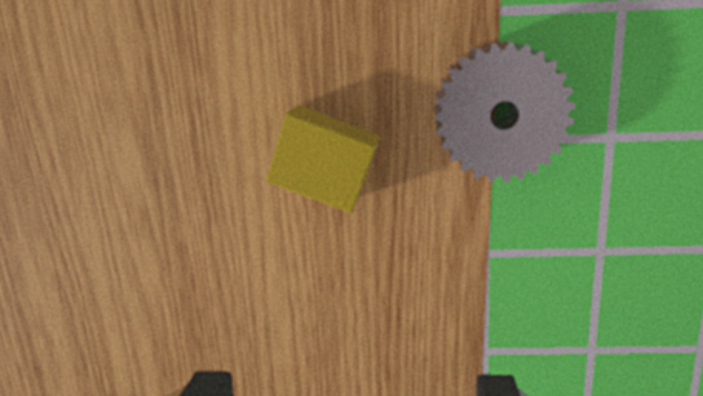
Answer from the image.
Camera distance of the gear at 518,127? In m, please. 0.182 metres
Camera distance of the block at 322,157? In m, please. 0.196 metres
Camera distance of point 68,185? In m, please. 0.235 metres
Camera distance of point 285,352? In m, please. 0.246 metres
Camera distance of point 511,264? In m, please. 0.221 metres
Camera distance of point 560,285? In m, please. 0.221 metres
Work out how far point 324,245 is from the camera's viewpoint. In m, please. 0.229 metres
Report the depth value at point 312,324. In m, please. 0.240 metres
